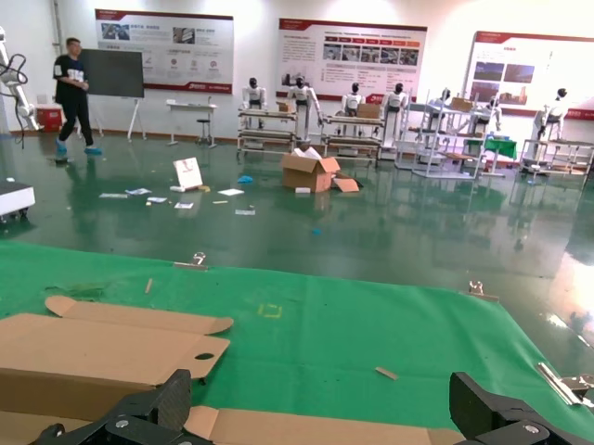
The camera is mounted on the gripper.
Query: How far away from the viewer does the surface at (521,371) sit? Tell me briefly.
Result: The distance between the lens and the surface at (521,371) is 1.7 ft.
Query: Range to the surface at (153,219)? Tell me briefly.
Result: The surface at (153,219) sits 10.9 ft from the camera.
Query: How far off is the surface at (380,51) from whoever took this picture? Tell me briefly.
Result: The surface at (380,51) is at a depth of 17.3 ft.
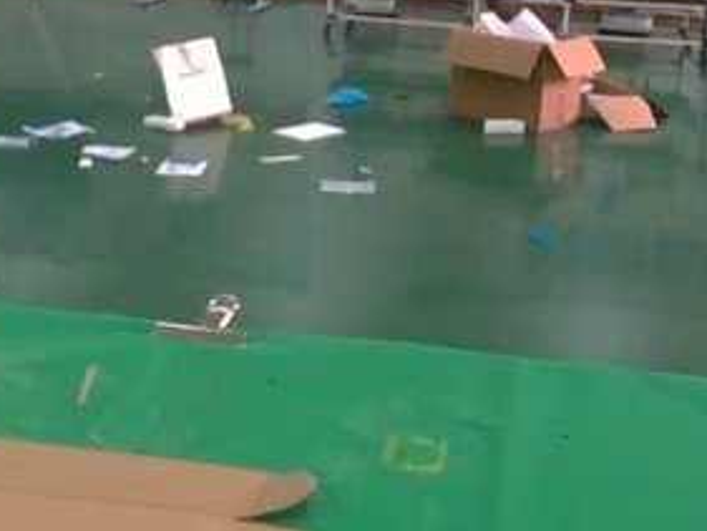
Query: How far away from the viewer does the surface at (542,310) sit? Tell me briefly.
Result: The distance between the lens and the surface at (542,310) is 9.0 ft.
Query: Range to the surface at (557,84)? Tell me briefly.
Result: The surface at (557,84) sits 13.8 ft from the camera.
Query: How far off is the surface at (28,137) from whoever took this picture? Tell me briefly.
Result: The surface at (28,137) is at a depth of 13.4 ft.
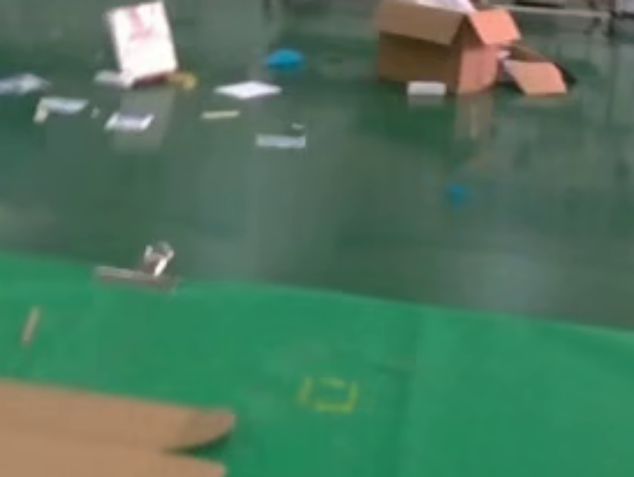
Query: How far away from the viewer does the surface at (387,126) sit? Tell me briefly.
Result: The distance between the lens and the surface at (387,126) is 12.7 ft.
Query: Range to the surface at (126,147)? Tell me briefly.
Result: The surface at (126,147) sits 11.6 ft from the camera.
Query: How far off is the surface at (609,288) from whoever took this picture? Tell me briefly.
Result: The surface at (609,288) is at a depth of 8.6 ft.
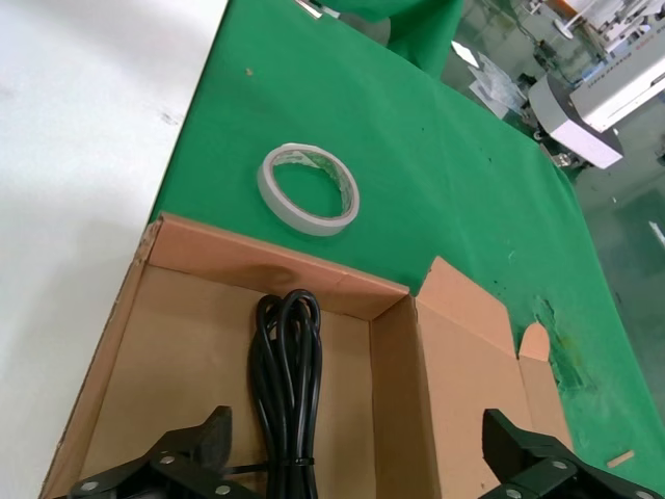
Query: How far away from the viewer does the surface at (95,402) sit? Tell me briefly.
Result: The distance between the lens and the surface at (95,402) is 0.6 ft.
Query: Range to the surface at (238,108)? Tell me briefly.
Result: The surface at (238,108) sits 1.2 ft from the camera.
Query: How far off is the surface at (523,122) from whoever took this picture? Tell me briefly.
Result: The surface at (523,122) is at a depth of 9.5 ft.
